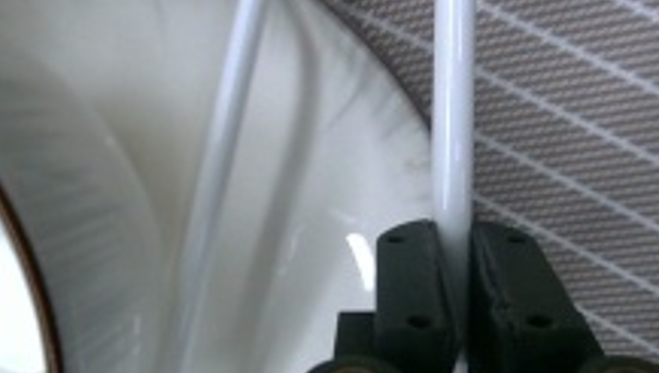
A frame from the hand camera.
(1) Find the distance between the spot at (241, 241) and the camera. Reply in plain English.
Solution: The camera sees the spot at (241, 241) at a depth of 16.8 centimeters.
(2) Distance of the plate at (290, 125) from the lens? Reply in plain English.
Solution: The camera sees the plate at (290, 125) at a depth of 15.6 centimeters.
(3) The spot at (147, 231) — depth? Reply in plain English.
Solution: Relative to the camera, the spot at (147, 231) sits at a depth of 13.7 centimeters.
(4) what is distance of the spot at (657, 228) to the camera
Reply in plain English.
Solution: The distance between the lens and the spot at (657, 228) is 13.9 centimeters.
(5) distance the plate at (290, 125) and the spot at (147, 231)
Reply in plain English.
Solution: The spot at (147, 231) lies at a distance from the plate at (290, 125) of about 4.1 centimeters.
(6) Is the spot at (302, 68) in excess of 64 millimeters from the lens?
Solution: Yes.
